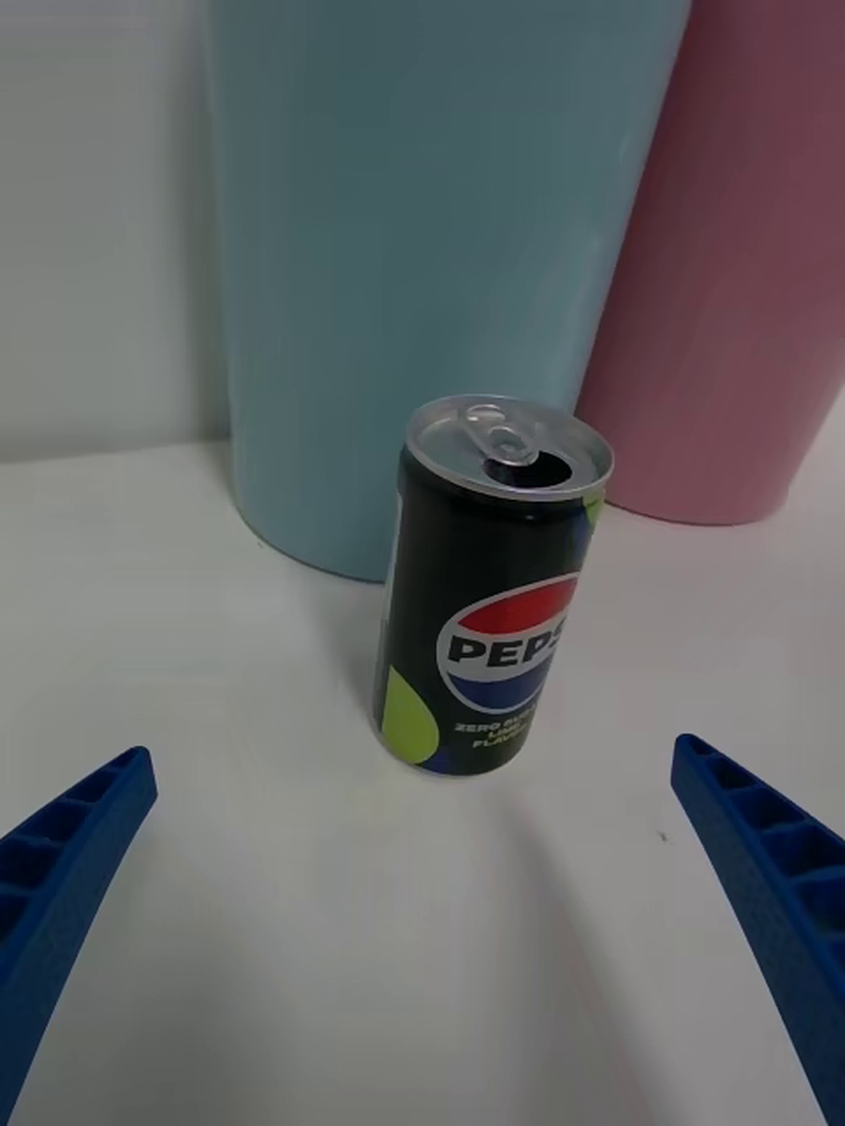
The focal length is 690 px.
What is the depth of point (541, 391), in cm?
25.4
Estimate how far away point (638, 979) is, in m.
0.17
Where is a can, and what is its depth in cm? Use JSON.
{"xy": [493, 590], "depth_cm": 16.6}
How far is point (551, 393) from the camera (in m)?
0.26
